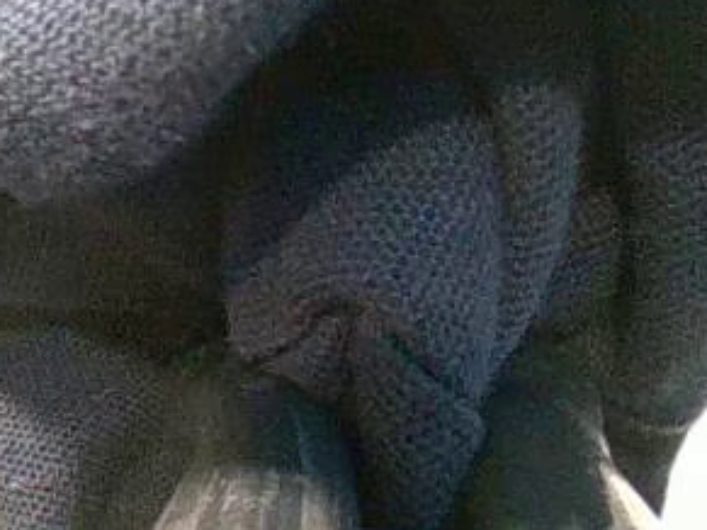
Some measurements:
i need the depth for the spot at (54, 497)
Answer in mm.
Somewhere near 91 millimetres.
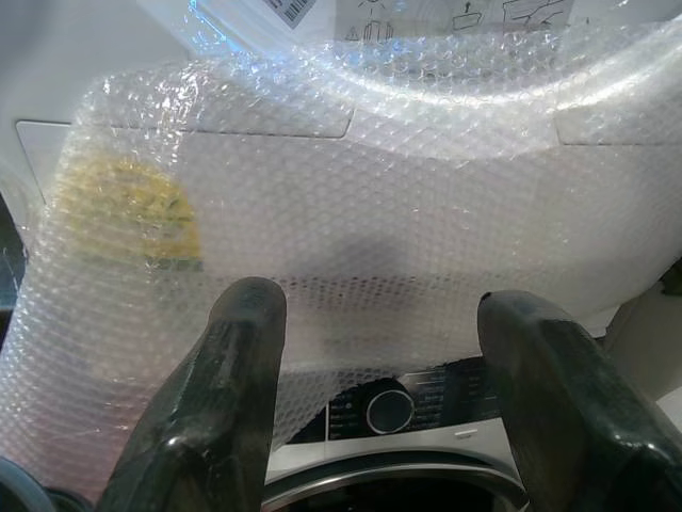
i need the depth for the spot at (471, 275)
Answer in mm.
Somewhere near 326 millimetres.
